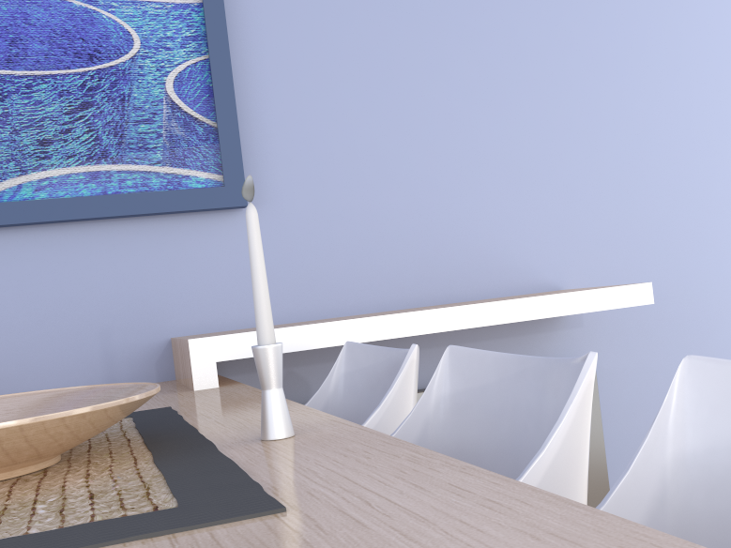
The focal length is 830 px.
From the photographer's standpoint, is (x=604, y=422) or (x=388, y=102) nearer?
(x=388, y=102)

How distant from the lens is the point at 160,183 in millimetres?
2337

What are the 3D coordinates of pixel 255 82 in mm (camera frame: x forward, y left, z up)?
(2512, 330, 574)

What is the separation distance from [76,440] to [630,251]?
2.29 metres

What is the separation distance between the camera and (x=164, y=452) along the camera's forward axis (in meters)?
1.05

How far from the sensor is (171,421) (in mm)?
1363

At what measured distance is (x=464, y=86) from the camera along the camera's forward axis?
273 centimetres

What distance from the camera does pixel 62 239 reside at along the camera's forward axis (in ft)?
7.58

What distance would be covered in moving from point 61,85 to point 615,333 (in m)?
1.91

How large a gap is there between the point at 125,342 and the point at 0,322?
1.09ft

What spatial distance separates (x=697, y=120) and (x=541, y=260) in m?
0.81

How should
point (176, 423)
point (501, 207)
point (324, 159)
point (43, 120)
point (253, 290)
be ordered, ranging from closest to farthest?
point (253, 290), point (176, 423), point (43, 120), point (324, 159), point (501, 207)

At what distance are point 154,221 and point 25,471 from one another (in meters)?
1.46

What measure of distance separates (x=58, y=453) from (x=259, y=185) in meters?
1.55

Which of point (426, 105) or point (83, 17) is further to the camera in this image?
point (426, 105)

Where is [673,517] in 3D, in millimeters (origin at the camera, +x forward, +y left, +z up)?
(816, -303, -240)

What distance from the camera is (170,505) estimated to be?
750 millimetres

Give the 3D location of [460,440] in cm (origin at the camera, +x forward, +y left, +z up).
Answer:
(136, -16, -27)

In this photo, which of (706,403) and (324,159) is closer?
(706,403)

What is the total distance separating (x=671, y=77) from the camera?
117 inches

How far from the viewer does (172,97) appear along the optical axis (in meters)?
2.36

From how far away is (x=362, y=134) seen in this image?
2607mm

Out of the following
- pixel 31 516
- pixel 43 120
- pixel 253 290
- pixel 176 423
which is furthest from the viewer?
pixel 43 120
